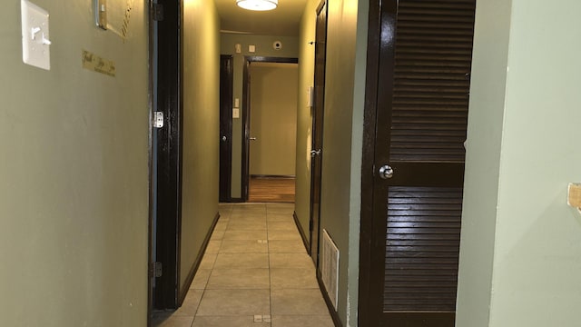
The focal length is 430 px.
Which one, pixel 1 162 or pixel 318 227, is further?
pixel 318 227

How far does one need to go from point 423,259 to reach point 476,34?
1.46 metres

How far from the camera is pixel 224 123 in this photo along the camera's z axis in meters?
6.07

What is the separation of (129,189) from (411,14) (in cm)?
153

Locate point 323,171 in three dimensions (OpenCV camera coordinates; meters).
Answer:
(0.23, 0.05, 3.05)

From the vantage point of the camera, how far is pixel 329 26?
2.96 meters

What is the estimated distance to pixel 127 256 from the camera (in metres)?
1.71

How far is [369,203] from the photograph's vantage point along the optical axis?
2.14 metres

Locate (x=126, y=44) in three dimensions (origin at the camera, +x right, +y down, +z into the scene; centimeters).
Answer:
(-62, -45, 163)

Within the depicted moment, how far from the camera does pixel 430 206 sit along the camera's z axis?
7.31 feet

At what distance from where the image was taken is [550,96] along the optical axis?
2.99 ft

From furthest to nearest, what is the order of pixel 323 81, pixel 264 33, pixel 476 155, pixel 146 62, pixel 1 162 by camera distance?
pixel 264 33
pixel 323 81
pixel 146 62
pixel 476 155
pixel 1 162

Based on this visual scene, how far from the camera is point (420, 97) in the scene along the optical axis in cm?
216

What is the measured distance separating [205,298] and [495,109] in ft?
7.65

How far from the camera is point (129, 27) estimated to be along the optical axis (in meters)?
1.67

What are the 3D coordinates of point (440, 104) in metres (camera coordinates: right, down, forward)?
(0.76, -0.30, 2.19)

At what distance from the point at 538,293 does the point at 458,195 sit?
1.32 meters

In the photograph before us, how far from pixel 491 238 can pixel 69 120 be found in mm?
1076

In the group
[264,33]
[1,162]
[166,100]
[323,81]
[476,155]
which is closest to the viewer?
[1,162]

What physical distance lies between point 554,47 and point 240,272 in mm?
2783

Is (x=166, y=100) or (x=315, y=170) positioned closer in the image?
(x=166, y=100)

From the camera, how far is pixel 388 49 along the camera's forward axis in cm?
208

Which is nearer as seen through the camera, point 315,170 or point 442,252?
point 442,252
